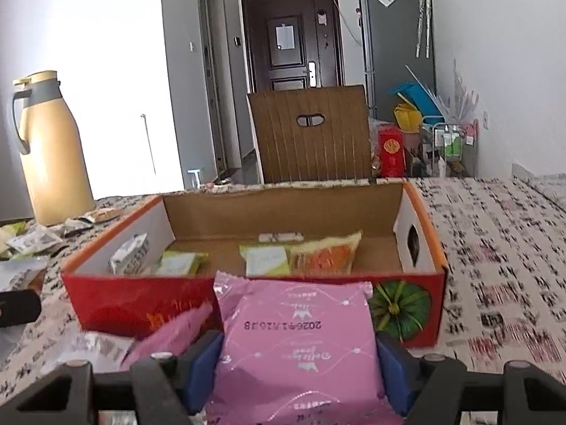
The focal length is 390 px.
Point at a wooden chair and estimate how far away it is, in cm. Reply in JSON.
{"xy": [314, 135], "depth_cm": 123.3}
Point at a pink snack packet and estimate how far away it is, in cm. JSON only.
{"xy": [298, 356], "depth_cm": 12.3}
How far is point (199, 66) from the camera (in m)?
3.152
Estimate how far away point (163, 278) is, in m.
0.284
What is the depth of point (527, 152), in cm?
129.5
